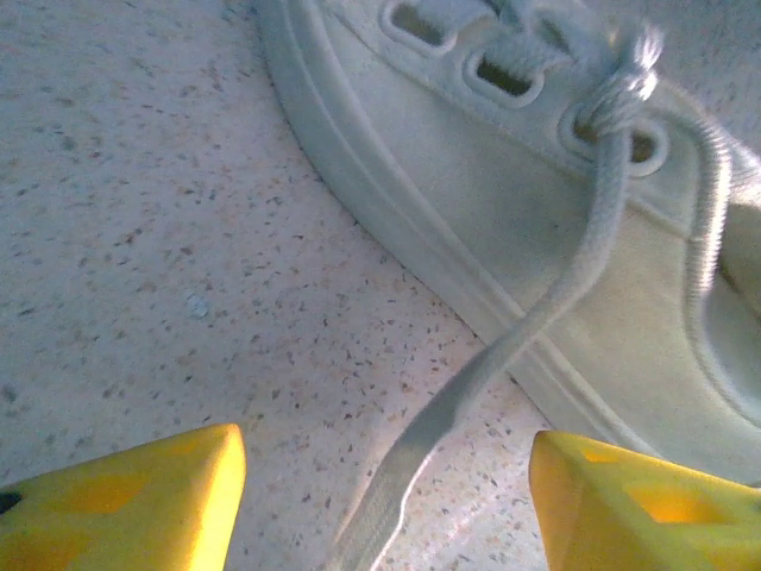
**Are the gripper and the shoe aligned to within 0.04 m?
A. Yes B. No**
B

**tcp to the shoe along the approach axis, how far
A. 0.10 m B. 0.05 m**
B

